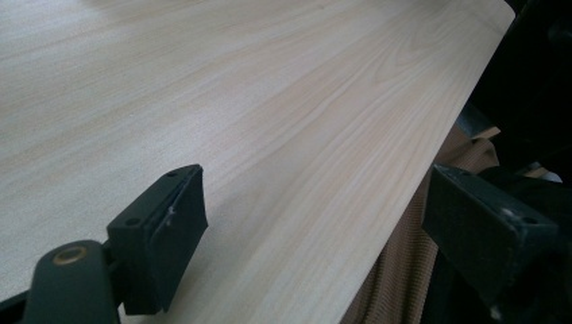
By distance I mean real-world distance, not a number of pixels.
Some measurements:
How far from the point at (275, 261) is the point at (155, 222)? It's about 8.2 cm.
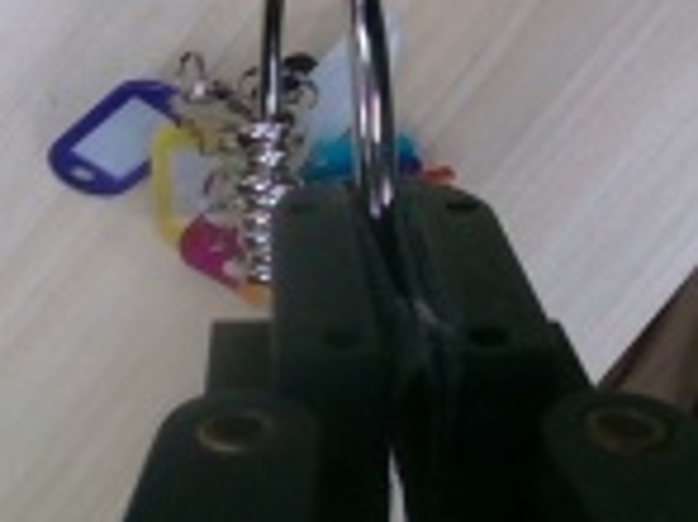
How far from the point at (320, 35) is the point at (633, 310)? It's about 11.5 cm.
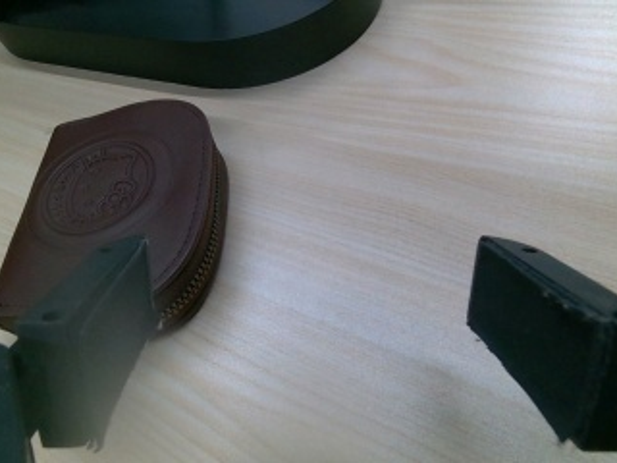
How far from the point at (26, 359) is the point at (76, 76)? It's about 24.9 cm.
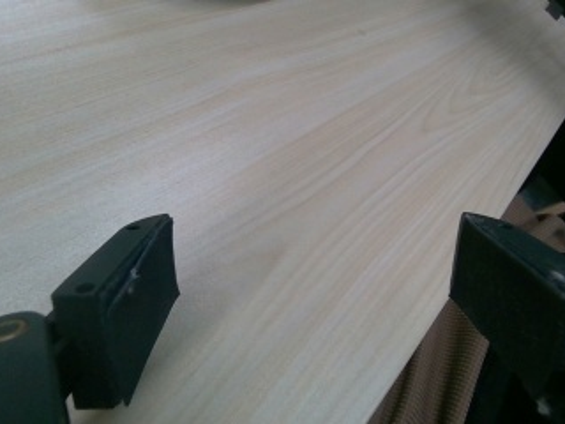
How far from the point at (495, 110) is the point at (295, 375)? It's about 26.4 cm.
